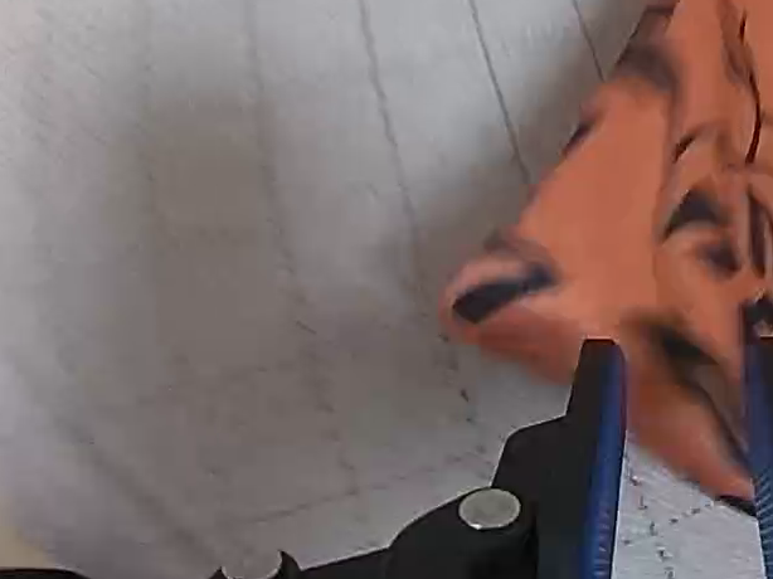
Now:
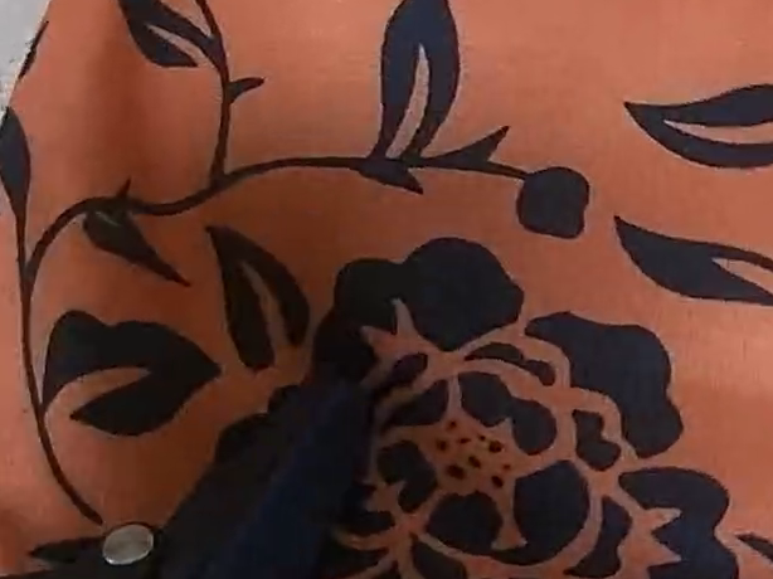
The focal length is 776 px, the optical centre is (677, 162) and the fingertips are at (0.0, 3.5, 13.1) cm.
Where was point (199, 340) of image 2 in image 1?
[735, 244]
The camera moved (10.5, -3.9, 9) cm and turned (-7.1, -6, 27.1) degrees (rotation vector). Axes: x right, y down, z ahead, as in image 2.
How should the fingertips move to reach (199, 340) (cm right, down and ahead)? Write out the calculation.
In image 1: (735, 244)
Lens distortion: too large to triangulate
Depth: about 9.6 cm
Right of the camera: about -7.0 cm
Down from the camera: about 2.6 cm
Offset = (right, down, depth) - fingertips = (-7.0, 2.6, 9.6) - (0.0, 3.5, 13.1) = (-7.0, -0.9, -3.5) cm
Between the fingers? no
